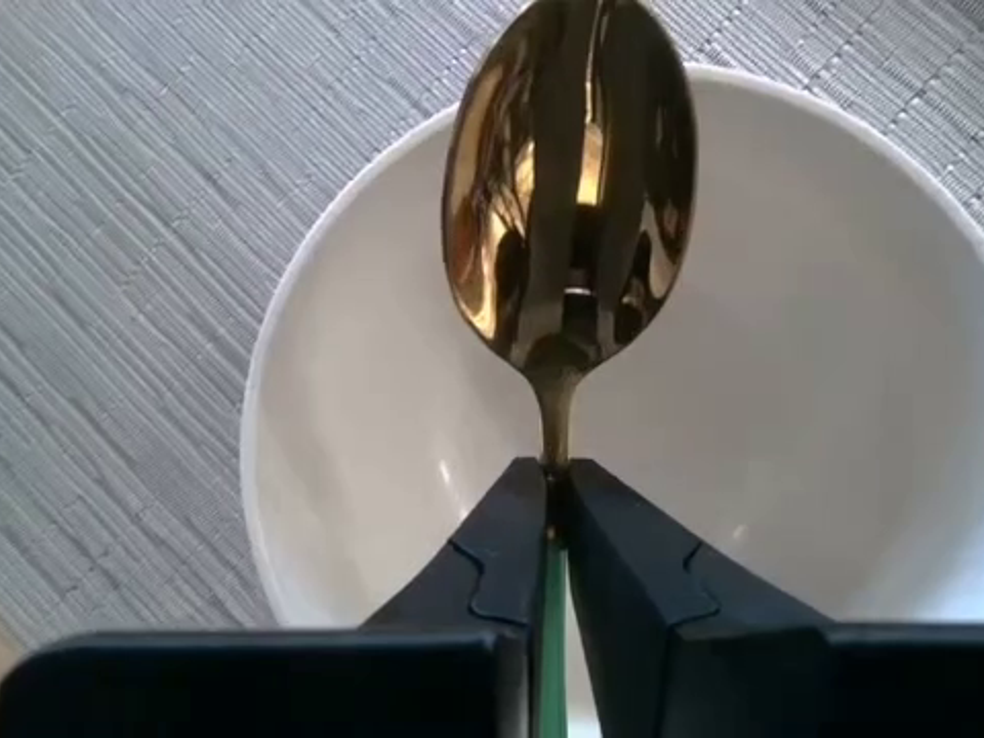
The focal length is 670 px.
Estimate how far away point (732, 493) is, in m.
0.19
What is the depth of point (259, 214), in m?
0.21
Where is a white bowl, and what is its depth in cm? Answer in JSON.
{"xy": [821, 408], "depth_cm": 18.3}
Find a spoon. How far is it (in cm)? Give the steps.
Location: (570, 171)
Opposite edges: (444, 234), (683, 252)
Apparent span = √((683 − 444)² + (252 − 234)²) = 240 px
Actual span ≈ 3.6 cm
Distance = focal length × actual span / apparent span = 670 × 3.6 / 240 = 10.1 cm
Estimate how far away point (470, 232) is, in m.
0.10
